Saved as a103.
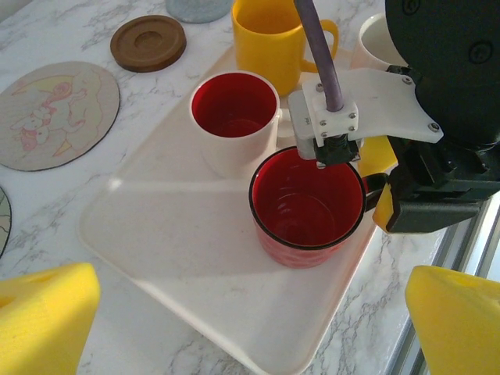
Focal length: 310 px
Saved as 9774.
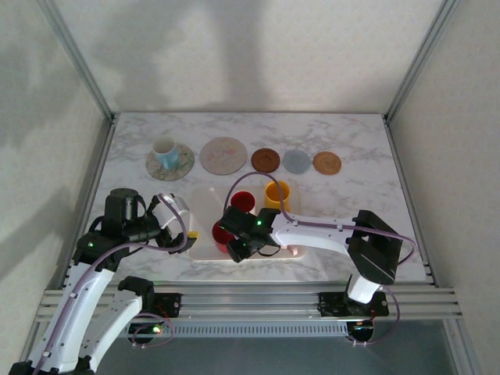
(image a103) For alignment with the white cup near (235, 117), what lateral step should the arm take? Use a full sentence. The side-to-side move that centers the gripper on the white cup near (235, 117) is 23 millimetres left.
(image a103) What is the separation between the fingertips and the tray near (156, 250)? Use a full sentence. The gap between the jaw tips and the tray near (156, 250) is about 236 millimetres.
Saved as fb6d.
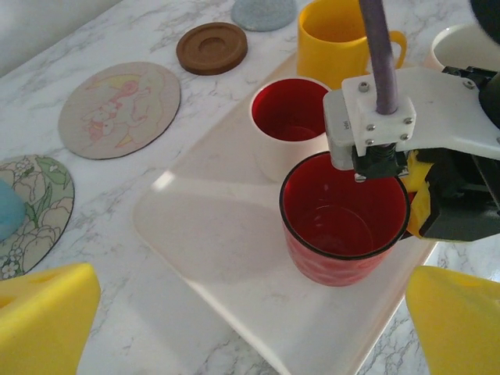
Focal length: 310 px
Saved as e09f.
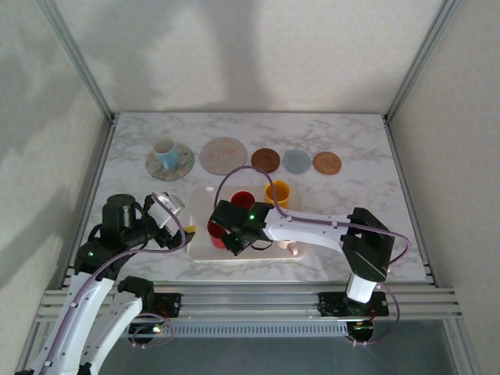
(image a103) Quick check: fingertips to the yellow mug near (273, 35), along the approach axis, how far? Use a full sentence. The yellow mug near (273, 35) lies ahead of the gripper tips, along the gripper axis, by 264 millimetres.
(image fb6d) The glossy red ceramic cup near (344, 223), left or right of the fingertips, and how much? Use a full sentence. Lining my fingers up with the glossy red ceramic cup near (344, 223) takes a sideways move of 86 millimetres right.
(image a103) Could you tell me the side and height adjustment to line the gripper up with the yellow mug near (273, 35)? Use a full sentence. Aligning the claw with the yellow mug near (273, 35) in the gripper's frame takes 19 millimetres right and 54 millimetres up.
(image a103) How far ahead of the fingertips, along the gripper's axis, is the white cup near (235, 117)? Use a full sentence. Only counting the approach direction, the white cup near (235, 117) is forward of the fingertip plane by 284 millimetres.
